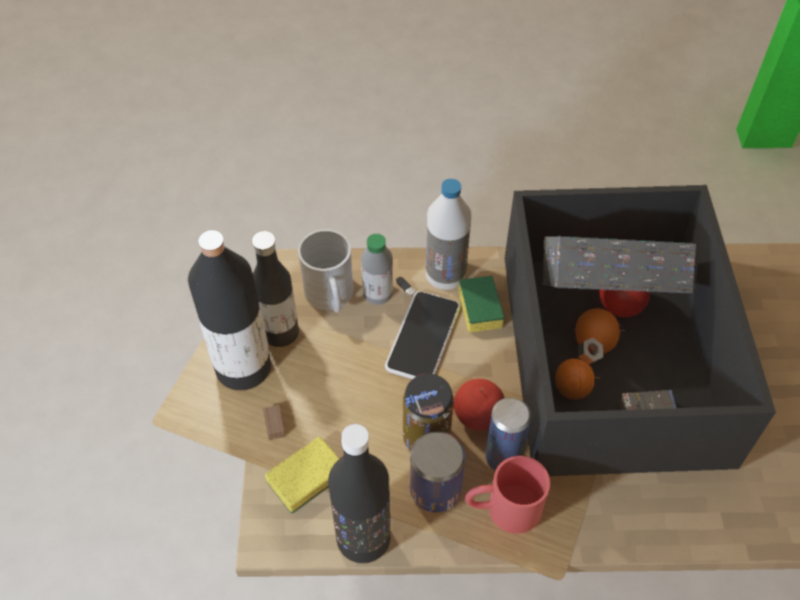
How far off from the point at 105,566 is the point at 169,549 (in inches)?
5.37

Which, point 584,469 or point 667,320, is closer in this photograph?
point 584,469

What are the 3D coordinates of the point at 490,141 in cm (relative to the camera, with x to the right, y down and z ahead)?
(26.2, -45.8, 277.4)

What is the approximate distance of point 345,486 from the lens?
114.6 centimetres

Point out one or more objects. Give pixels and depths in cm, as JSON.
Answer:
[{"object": "sponge", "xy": [481, 304], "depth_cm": 152.5}, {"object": "mug", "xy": [517, 488], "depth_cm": 136.9}]

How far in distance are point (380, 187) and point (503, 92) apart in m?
0.53

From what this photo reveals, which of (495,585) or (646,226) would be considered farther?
(495,585)

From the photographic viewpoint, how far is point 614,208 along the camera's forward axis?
1.50m

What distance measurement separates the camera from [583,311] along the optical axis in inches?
61.00

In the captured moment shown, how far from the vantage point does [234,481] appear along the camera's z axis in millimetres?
2157

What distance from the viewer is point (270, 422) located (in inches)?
55.72

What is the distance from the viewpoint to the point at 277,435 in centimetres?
141.2

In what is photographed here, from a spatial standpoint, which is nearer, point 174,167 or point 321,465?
point 321,465

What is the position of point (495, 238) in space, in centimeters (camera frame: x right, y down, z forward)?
(25.5, -16.4, 256.4)

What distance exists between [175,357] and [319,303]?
91.7 cm

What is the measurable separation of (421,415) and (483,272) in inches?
14.79

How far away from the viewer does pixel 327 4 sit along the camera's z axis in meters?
3.14

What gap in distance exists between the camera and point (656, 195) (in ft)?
4.87
